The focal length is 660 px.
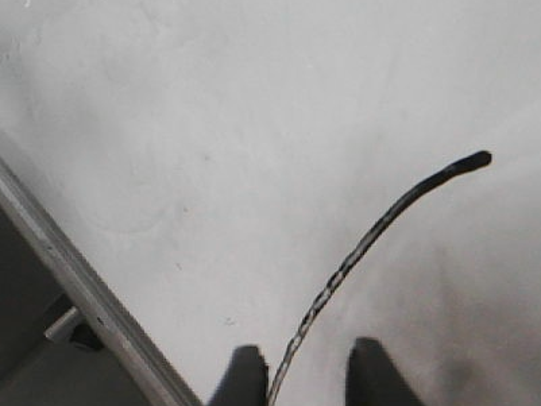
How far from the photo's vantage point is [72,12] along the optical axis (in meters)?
0.288

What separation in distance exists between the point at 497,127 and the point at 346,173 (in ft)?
0.154

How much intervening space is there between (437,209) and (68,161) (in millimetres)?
190

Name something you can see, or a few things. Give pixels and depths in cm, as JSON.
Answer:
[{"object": "stroke", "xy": [377, 236], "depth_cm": 18.2}]

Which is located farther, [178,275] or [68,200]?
[68,200]

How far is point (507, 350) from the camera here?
0.158m

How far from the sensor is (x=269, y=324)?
216 millimetres

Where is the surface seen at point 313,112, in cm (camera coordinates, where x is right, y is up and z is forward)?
(1.3, 2.7, 19.5)

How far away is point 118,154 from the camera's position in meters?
0.272

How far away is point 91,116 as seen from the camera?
0.284 metres

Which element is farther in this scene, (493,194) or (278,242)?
(278,242)

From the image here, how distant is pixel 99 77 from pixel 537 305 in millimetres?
197

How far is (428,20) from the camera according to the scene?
167mm

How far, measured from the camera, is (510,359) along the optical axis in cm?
15.8

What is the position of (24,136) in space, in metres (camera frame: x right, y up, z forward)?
(-0.119, 0.032, 0.331)

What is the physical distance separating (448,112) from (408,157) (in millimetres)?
16

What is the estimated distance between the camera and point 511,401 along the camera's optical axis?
0.158m

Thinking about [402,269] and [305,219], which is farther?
[305,219]
